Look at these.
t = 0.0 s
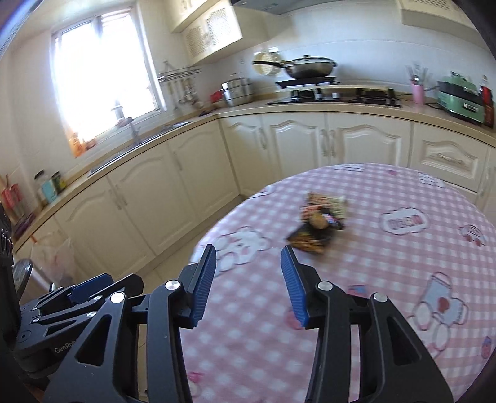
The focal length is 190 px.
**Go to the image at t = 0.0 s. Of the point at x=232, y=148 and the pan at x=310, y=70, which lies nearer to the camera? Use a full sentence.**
When the point at x=232, y=148 and the pan at x=310, y=70 are compared by distance to the camera, the closer is the pan at x=310, y=70.

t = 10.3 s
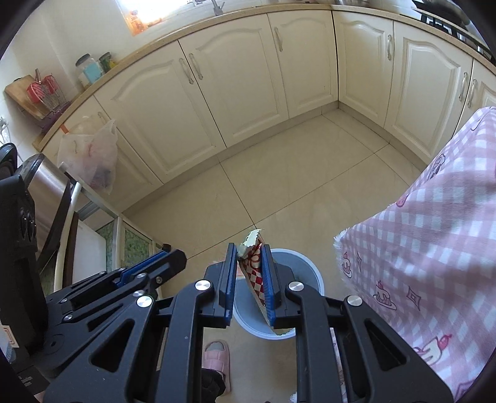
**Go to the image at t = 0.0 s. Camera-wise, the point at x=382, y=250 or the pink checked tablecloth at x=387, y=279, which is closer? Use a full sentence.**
Of the point at x=382, y=250 and the pink checked tablecloth at x=387, y=279, the shallower in depth is the pink checked tablecloth at x=387, y=279.

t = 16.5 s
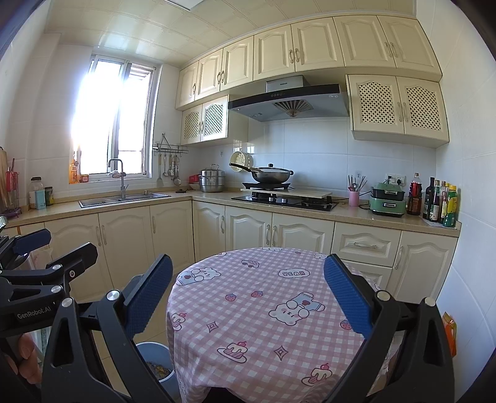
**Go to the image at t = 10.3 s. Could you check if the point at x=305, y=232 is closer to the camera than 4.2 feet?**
yes

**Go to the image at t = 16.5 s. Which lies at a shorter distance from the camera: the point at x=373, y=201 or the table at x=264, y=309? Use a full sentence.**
Between the point at x=373, y=201 and the table at x=264, y=309, the one more in the foreground is the table at x=264, y=309.

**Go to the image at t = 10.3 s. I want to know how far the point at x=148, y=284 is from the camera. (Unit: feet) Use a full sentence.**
From the look of it, the point at x=148, y=284 is 0.3 feet from the camera.

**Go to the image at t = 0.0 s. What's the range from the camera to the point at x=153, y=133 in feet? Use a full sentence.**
The point at x=153, y=133 lies at roughly 4.8 feet from the camera.

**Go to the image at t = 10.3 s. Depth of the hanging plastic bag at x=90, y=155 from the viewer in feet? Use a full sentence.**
From where the picture was taken, the hanging plastic bag at x=90, y=155 is about 1.9 feet away.

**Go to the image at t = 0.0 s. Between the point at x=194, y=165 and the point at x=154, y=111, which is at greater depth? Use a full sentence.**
In terms of distance to the camera, between the point at x=194, y=165 and the point at x=154, y=111 the larger belongs to the point at x=154, y=111.

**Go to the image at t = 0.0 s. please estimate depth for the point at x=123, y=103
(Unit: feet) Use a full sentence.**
The z-distance from the camera to the point at x=123, y=103 is 4.4 feet.

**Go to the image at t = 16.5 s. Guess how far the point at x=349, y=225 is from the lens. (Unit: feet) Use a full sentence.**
The camera is separated from the point at x=349, y=225 by 3.1 feet.

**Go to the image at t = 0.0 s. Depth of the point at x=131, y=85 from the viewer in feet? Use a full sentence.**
The camera depth at the point at x=131, y=85 is 4.4 feet.

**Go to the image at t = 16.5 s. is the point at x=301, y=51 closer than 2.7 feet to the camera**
no

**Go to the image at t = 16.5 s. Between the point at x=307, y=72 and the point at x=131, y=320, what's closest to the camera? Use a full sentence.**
Comparing how far the point at x=307, y=72 and the point at x=131, y=320 are from the camera, the nearer is the point at x=131, y=320.

